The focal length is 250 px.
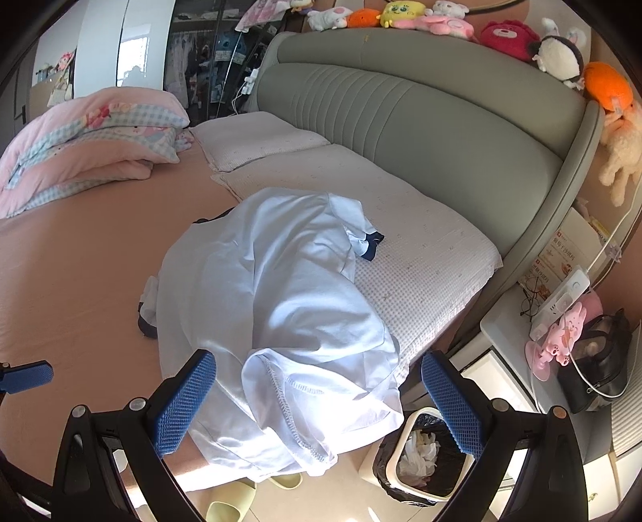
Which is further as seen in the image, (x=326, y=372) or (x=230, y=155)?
(x=230, y=155)

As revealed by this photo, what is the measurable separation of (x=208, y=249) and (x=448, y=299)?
0.381 m

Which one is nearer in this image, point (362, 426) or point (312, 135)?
point (362, 426)

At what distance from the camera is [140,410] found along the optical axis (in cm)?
6.0

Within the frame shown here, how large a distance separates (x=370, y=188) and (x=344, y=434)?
1.718ft

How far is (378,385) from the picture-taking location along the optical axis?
21.8cm

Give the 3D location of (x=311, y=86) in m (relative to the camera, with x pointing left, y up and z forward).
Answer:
(0.037, 0.760, 0.766)

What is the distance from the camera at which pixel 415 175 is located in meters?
0.586

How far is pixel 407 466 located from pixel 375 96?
3.315 feet

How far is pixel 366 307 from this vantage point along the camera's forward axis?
0.231 metres

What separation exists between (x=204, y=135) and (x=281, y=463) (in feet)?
3.726

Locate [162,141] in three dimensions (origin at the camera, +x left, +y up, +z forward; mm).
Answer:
(494, 426, 569)

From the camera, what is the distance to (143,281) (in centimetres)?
38.3

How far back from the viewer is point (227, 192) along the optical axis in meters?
0.635

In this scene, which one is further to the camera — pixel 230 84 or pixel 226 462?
pixel 230 84

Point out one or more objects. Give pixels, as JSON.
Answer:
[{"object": "pink bed", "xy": [80, 257]}]

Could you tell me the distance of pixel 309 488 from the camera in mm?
521

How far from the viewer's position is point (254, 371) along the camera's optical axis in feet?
0.635
